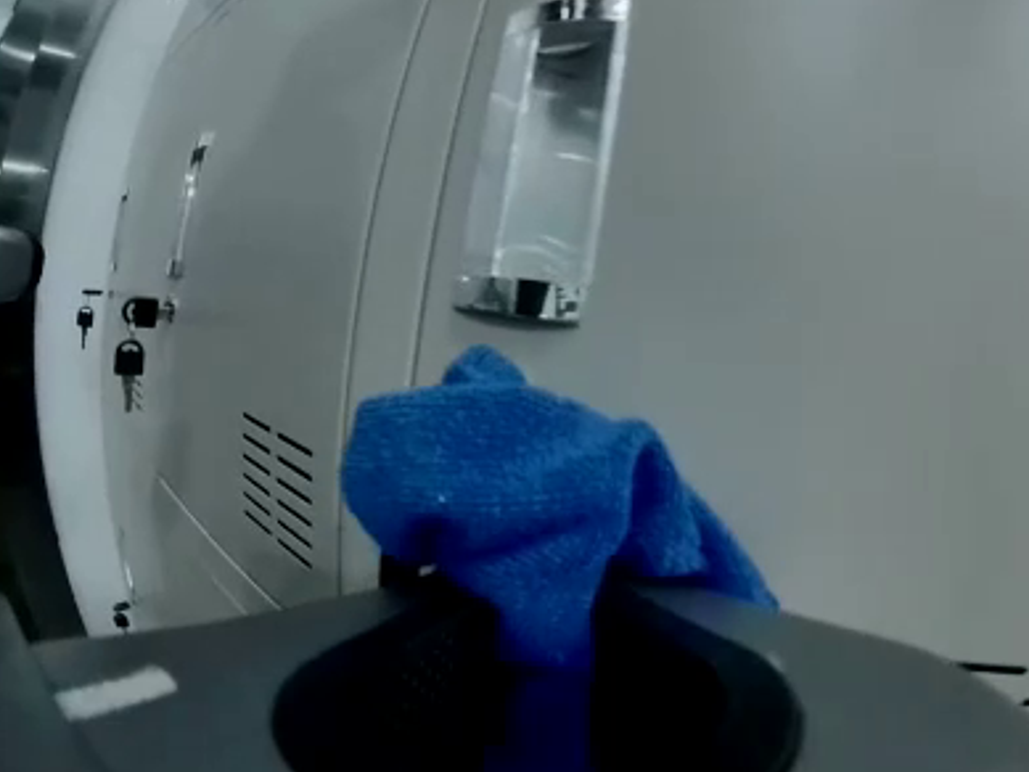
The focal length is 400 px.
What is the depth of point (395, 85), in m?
0.132
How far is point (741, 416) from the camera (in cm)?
8.6
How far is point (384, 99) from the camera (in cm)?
13.4
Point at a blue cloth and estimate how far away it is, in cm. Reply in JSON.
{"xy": [509, 485], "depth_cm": 7.3}
